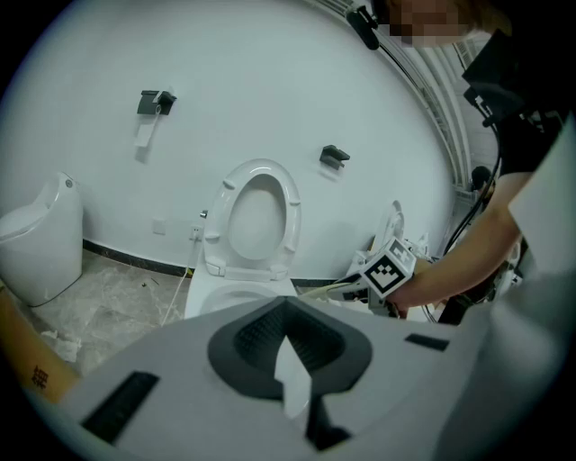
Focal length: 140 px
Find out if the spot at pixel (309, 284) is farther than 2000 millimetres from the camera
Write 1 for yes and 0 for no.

0

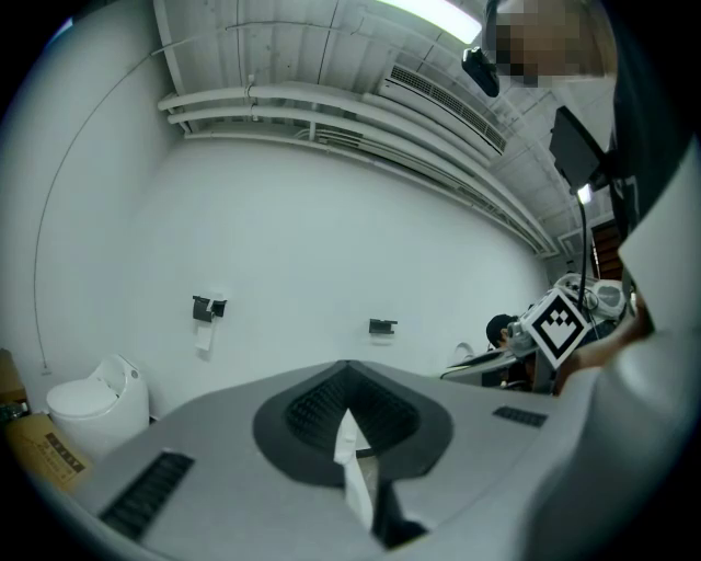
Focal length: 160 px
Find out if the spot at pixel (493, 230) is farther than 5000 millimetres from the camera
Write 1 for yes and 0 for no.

0

